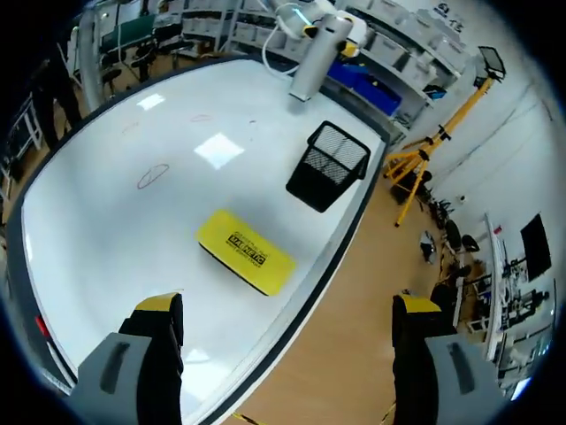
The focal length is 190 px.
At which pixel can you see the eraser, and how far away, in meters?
[246, 251], 0.195 meters

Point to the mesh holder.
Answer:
(327,163)

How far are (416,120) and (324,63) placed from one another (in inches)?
76.00

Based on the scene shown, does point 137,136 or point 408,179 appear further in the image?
point 408,179

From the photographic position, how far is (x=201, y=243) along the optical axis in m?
0.18

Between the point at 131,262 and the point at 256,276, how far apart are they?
0.16m

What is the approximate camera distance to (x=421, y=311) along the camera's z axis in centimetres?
6.3

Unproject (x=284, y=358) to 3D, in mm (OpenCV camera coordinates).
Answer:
(-18, 769, 803)

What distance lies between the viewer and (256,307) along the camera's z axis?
0.638ft

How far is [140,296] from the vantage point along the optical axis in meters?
0.15

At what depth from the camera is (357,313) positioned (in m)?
1.04

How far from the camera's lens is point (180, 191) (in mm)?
225

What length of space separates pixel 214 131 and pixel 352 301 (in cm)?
118.5

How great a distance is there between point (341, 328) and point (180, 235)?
111.7cm

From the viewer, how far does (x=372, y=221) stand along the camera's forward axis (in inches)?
56.38

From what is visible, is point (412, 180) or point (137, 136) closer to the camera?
point (137, 136)

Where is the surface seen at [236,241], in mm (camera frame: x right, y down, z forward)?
(-55, 27, 196)

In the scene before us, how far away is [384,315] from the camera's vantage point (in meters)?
1.08

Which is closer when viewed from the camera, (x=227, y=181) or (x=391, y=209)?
(x=227, y=181)
